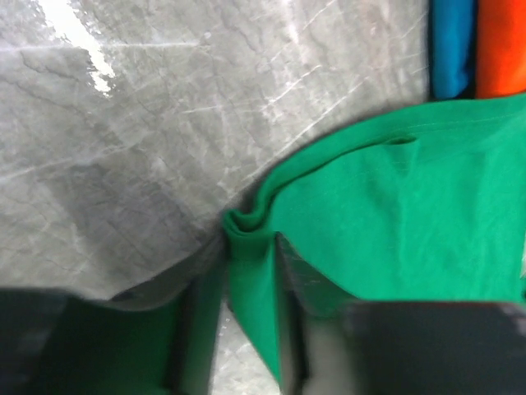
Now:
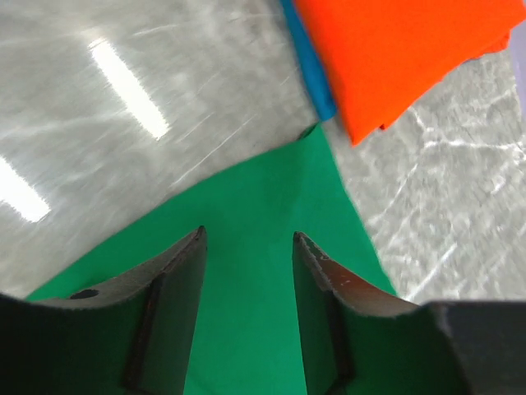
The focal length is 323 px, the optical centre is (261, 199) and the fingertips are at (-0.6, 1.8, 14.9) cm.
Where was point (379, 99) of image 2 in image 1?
out of view
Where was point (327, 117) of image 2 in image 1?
[452, 93]
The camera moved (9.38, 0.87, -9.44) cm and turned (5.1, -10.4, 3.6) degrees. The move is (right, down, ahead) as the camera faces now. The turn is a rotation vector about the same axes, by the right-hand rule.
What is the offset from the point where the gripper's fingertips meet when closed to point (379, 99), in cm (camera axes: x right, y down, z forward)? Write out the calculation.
Match in image 1: out of view, so can't triangulate
Depth by eye ≈ 25.4 cm
Right of the camera = (x - centre x) × depth / focal length = (379 - 261) × 25.4 / 323 = 9.3 cm
Down from the camera = (y - centre y) × depth / focal length = (99 - 199) × 25.4 / 323 = -7.9 cm
From the fingertips = (right, down, depth) - fingertips = (9.3, -7.9, 25.4) - (-0.6, 1.8, 14.9) = (9.9, -9.7, 10.5) cm
Between the fingers? no
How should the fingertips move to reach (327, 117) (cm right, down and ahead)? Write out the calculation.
Match in image 1: (452, 93)
Lens distortion: small
Without the rotation = (452, 93) rotated by (-5.1, 10.4, -3.6) degrees = (527, 97)
Shift in x = 527 - 327 = 200 px
Pixels from centre = 527 - 261 = 266 px
Depth = (focal length × move right - pixels from centre × move ahead) / shift = (323 × 9.38 - 266 × (-9.44)) / 200 = (3029.74 - (-2511.04)) / 200 = 5540.78 / 200 = 27.7 cm
Right of the camera = (x - centre x) × depth / focal length = (327 - 261) × 27.7 / 323 = 5.7 cm
Down from the camera = (y - centre y) × depth / focal length = (117 - 199) × 27.7 / 323 = -7.0 cm
From the fingertips = (right, down, depth) - fingertips = (5.7, -7.0, 27.7) - (-0.6, 1.8, 14.9) = (6.3, -8.8, 12.8) cm
Between the fingers? no
